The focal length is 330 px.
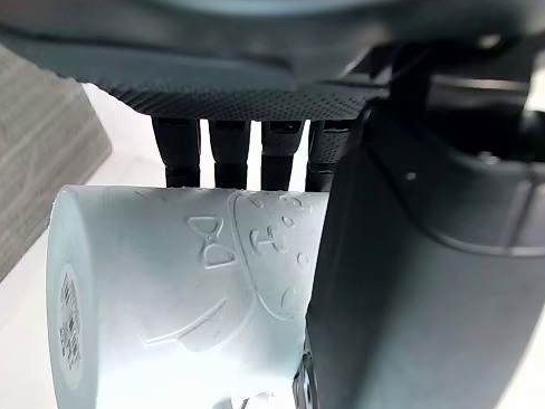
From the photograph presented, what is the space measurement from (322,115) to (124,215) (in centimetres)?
5.4

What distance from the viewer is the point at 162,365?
0.07m

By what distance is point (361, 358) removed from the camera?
0.175 ft

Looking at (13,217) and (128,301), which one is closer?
(128,301)

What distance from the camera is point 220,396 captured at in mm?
77

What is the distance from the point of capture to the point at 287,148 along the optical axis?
0.441ft

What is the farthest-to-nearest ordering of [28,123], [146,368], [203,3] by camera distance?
[28,123], [146,368], [203,3]

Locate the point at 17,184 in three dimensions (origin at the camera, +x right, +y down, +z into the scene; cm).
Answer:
(-68.9, -5.3, 86.9)

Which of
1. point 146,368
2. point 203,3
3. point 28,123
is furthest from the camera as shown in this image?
point 28,123

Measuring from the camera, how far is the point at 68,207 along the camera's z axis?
79 millimetres

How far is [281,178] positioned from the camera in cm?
15.0

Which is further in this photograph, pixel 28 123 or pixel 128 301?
pixel 28 123

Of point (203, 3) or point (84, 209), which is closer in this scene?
point (203, 3)

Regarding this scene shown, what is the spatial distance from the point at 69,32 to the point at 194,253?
1.93 inches

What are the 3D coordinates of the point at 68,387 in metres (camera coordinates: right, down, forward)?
(-0.052, 0.047, 0.081)

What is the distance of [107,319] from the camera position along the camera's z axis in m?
0.07

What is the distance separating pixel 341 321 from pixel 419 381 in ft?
0.05

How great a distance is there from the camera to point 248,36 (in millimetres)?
47

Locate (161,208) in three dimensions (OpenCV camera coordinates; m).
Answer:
(-0.028, 0.001, 0.082)

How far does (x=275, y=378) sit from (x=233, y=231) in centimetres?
3.8

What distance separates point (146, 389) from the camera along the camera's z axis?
0.224 feet

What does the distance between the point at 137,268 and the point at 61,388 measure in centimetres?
5.0
